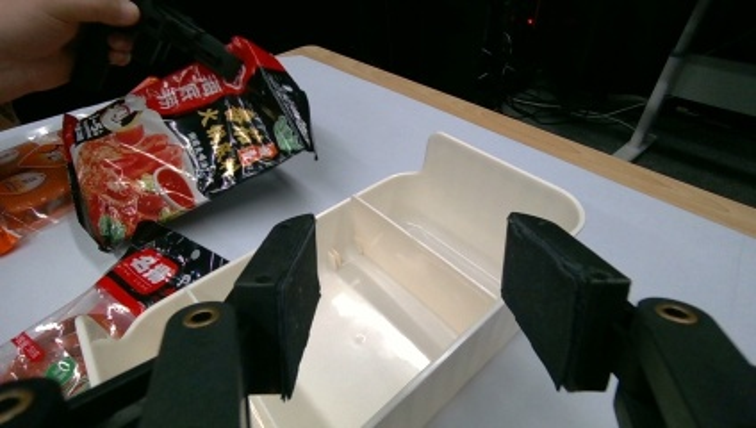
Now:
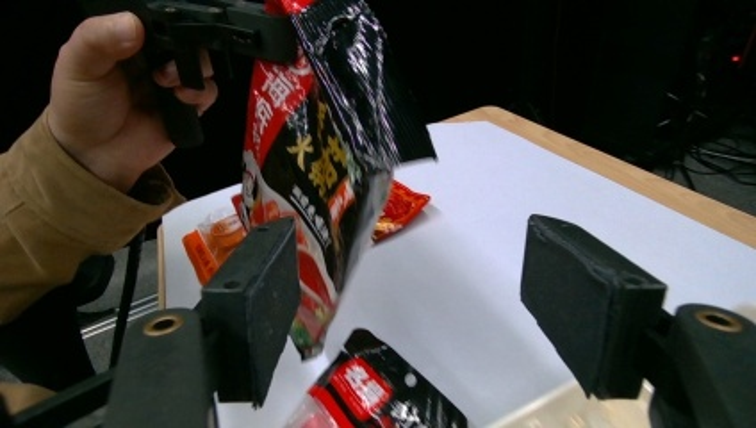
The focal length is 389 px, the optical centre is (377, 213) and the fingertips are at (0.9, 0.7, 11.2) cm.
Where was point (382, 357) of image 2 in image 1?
[169, 242]
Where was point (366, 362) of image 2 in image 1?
[155, 251]
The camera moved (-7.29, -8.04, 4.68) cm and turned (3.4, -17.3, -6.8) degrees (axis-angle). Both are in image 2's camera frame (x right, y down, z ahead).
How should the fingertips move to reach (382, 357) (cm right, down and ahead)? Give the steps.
Same point in image 1: (169, 242)
Lens distortion: small
With the camera's turn undone = (169, 242) rotated by (-3.4, 17.3, 6.8) degrees = (299, 245)
Shift in y = 245 - 357 = -112 px
Pixels from centre = 245 - 213 = 32 px
Depth = (focal length * move down - pixels from centre * move ahead) / shift = (389 * (-8.04) - 32 * 4.68) / (-112) = (-3127.56 - 149.76) / (-112) = -3277.32 / (-112) = 29.3 cm
Right of the camera = (x - centre x) * depth / focal length = (382 - 377) * 29.3 / 389 = 0.4 cm
Down from the camera = (y - centre y) * depth / focal length = (357 - 213) * 29.3 / 389 = 10.8 cm
Offset = (right, down, depth) - fingertips = (0.4, 10.8, 29.3) - (0.9, 0.7, 11.2) = (-0.5, 10.1, 18.1) cm
Between the fingers? no
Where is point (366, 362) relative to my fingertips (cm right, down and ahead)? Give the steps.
Same point in image 1: (155, 251)
Lens distortion: small
With the camera's turn undone = (155, 251) rotated by (-3.4, 17.3, 6.8) degrees = (287, 252)
Shift in y = 252 - 362 = -110 px
Pixels from centre = 252 - 213 = 39 px
Depth = (focal length * move down - pixels from centre * move ahead) / shift = (389 * (-8.04) - 39 * 4.68) / (-110) = (-3127.56 - 182.52) / (-110) = -3310.08 / (-110) = 30.1 cm
Right of the camera = (x - centre x) * depth / focal length = (366 - 377) * 30.1 / 389 = -0.9 cm
Down from the camera = (y - centre y) * depth / focal length = (362 - 213) * 30.1 / 389 = 11.5 cm
Offset = (right, down, depth) - fingertips = (-0.9, 11.5, 30.1) - (0.9, 0.7, 11.2) = (-1.8, 10.8, 18.9) cm
Between the fingers? no
